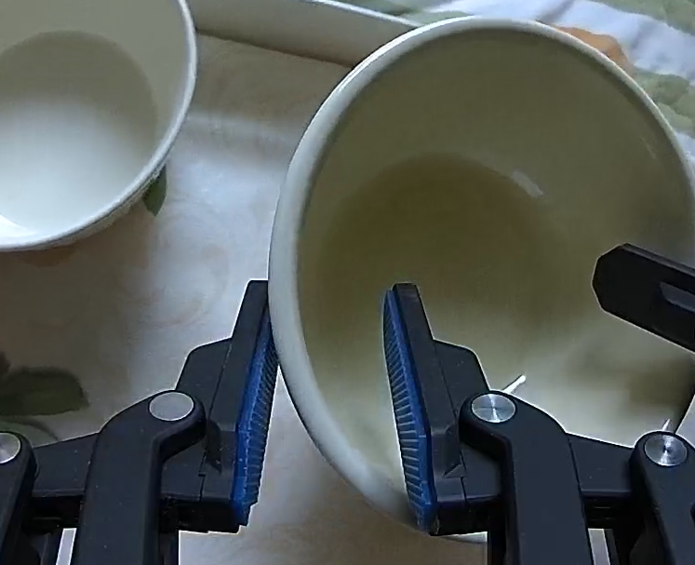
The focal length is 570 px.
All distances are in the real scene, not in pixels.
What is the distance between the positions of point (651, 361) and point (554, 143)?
6.4cm

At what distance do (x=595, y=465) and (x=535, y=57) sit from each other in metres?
0.090

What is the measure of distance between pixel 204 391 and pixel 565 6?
0.511 meters

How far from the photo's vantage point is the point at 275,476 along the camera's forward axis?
0.593 ft

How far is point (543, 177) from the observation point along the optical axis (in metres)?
0.148

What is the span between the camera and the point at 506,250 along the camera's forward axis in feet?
0.509

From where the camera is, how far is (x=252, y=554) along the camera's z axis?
175 mm

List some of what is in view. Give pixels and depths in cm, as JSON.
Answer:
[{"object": "cream bowl", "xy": [483, 219], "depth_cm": 15.2}]

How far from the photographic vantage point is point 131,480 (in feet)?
0.223

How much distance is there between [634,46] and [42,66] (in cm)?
51.9

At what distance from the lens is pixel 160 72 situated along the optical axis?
0.167 meters

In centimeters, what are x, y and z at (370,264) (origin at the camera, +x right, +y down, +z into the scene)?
(0.6, -0.4, 13.9)

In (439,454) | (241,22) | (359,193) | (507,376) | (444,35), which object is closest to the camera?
(439,454)

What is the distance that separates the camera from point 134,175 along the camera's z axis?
0.599 ft

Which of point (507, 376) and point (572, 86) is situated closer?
point (572, 86)

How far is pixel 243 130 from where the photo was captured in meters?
0.192

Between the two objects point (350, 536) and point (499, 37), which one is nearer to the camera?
point (499, 37)

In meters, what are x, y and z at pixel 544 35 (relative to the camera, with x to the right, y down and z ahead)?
(0.045, -0.053, 0.113)
